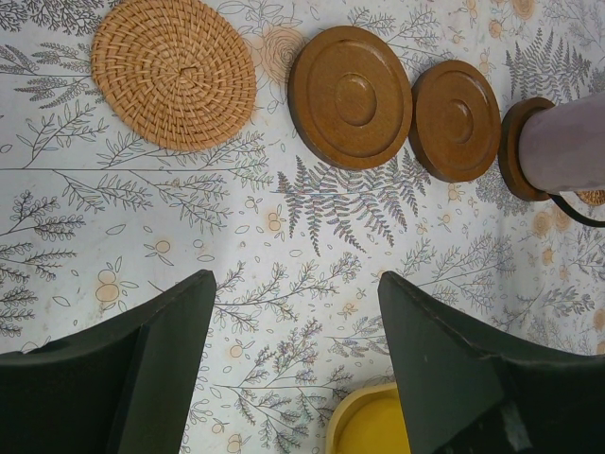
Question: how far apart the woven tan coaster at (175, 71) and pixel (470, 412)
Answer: 239 mm

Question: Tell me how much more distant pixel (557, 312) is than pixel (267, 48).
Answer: 164 mm

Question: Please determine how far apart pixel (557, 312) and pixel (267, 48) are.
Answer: 427 mm

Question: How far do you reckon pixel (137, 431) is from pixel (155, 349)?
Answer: 18 mm

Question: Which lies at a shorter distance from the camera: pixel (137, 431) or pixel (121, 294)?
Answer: pixel (137, 431)

